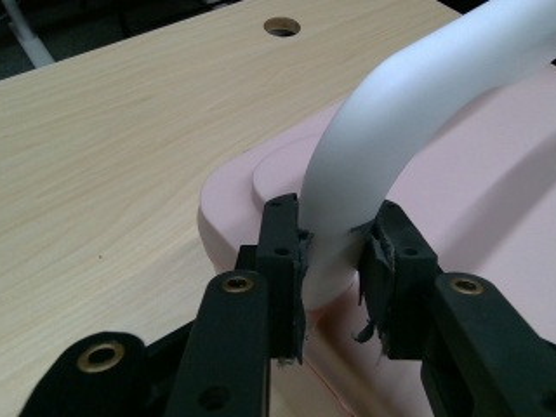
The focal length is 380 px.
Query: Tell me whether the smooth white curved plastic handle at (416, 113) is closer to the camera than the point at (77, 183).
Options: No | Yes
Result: Yes
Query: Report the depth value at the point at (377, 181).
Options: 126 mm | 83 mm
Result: 83 mm
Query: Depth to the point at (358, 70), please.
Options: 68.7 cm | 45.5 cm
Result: 45.5 cm
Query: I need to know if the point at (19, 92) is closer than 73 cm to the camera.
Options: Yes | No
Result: Yes
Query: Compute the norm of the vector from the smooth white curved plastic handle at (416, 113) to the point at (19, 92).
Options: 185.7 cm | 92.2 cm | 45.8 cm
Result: 45.8 cm
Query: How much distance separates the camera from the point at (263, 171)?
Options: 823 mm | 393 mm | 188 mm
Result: 188 mm
